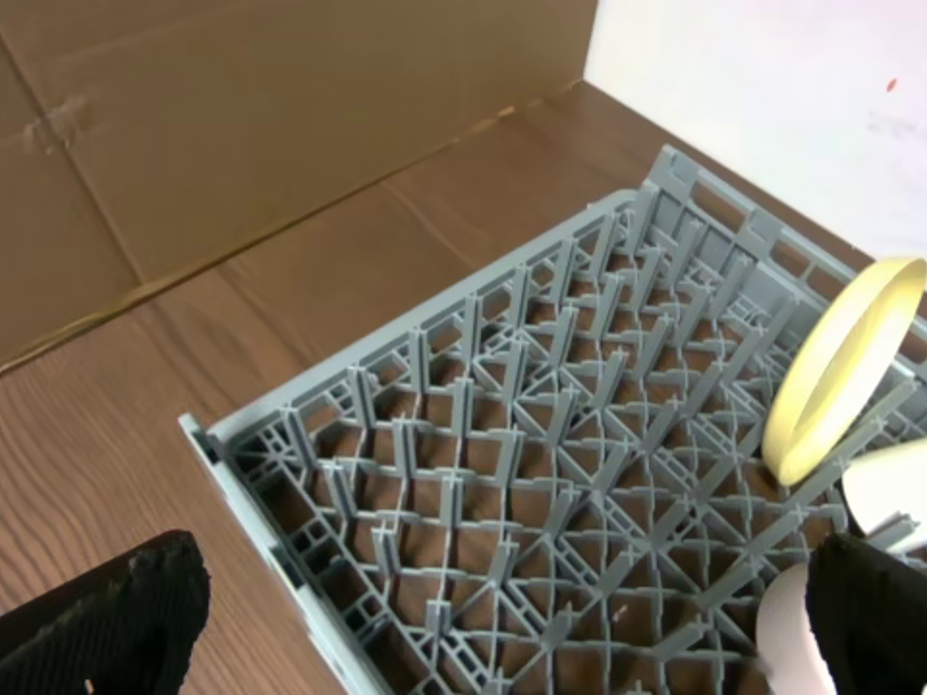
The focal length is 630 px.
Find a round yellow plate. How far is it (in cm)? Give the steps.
Location: (812, 389)
Opposite edges: (773, 472), (906, 259)
Size in pixels = √((906 - 773)² + (472 - 259)²) = 251 px
Real size ≈ 16.3 cm
Depth = focal length · real size / size in pixels = 630 · 16.3 / 251 = 40.9 cm
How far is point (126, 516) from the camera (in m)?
0.47
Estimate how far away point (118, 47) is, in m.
0.43
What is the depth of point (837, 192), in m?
0.68
